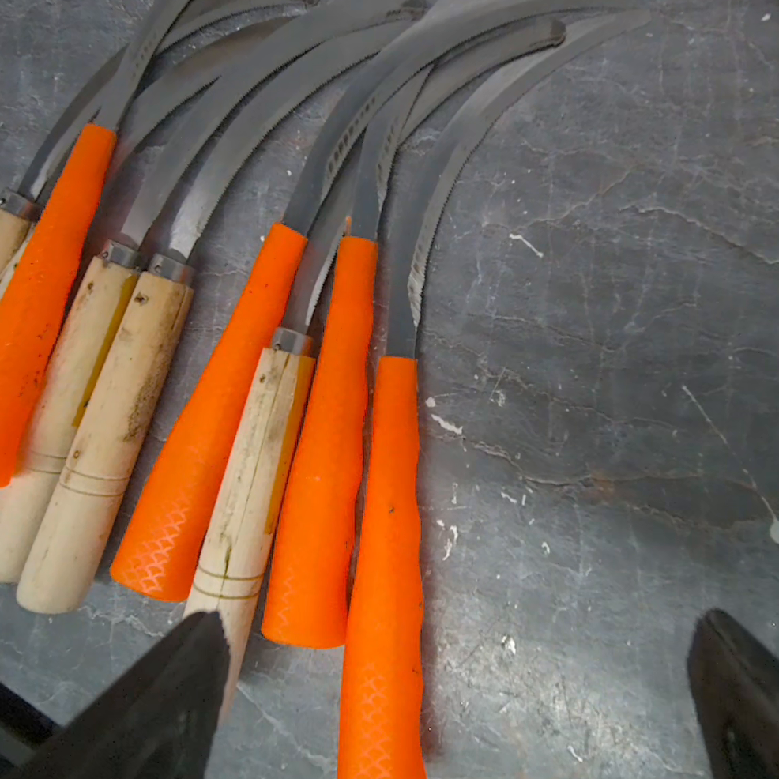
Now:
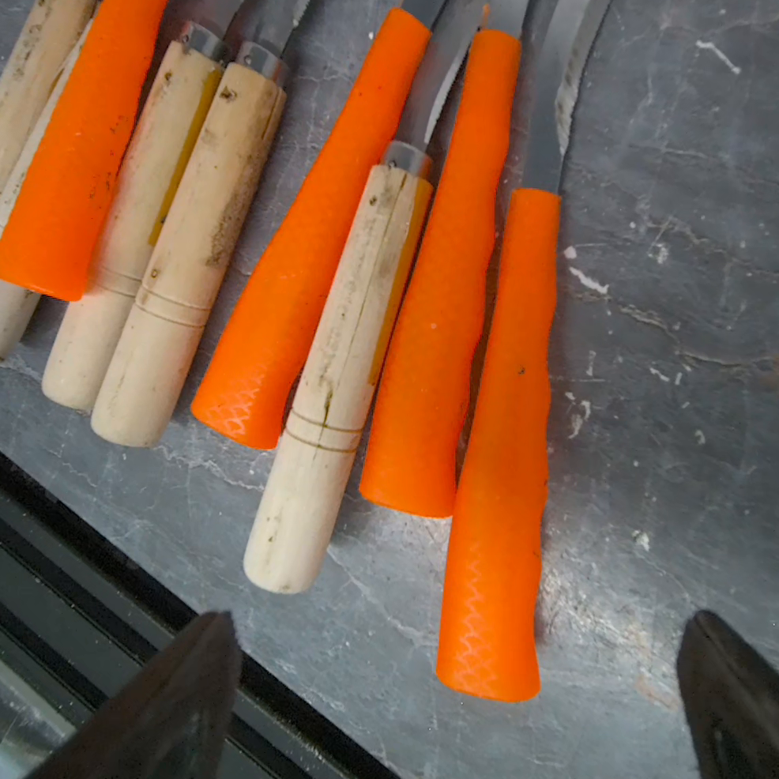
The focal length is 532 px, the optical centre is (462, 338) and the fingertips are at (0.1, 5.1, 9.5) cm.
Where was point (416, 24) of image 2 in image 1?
[294, 234]
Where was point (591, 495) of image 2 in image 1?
[465, 609]
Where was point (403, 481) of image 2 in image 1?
[299, 618]
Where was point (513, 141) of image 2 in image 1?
[377, 317]
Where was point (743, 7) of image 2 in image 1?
[540, 208]
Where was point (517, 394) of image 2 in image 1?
[391, 530]
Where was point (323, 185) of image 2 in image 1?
[224, 364]
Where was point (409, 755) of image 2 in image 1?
out of view
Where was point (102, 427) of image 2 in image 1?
[26, 599]
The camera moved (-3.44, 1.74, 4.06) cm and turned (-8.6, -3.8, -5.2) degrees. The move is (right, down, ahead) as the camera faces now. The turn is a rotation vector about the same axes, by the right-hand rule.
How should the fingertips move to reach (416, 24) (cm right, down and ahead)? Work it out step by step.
Match in image 1: (294, 234)
Lens distortion: small, but non-square pixels can throw off triangulation
Depth ≈ 17.3 cm
Right of the camera ≈ -1.5 cm
Down from the camera ≈ -9.5 cm
Offset = (right, down, depth) − fingertips = (-1.5, -9.5, 17.3) − (0.1, 5.1, 9.5) = (-1.6, -14.6, 7.8) cm
Between the fingers? no
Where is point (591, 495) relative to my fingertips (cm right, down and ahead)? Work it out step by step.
Match in image 1: (465, 609)
Lens distortion: small
With the camera's turn undone = (465, 609) rotated by (8.6, 3.8, 5.2) degrees = (479, 516)
Disparity in x = 479 − 591 = -112 px
Pixels from centre = 479 − 462 = 17 px
Depth = (focal length × move right − pixels from centre × move ahead) / disparity = (532 × (-3.44) − 17 × 4.06) / (-112) = (-1830.08 − 69.02) / (-112) = -1899.1 / (-112) = 17.0 cm
Right of the camera ≈ 4.1 cm
Down from the camera ≈ 4.7 cm
Offset = (right, down, depth) − fingertips = (4.1, 4.7, 17.0) − (0.1, 5.1, 9.5) = (4.0, -0.4, 7.5) cm
Between the fingers? no
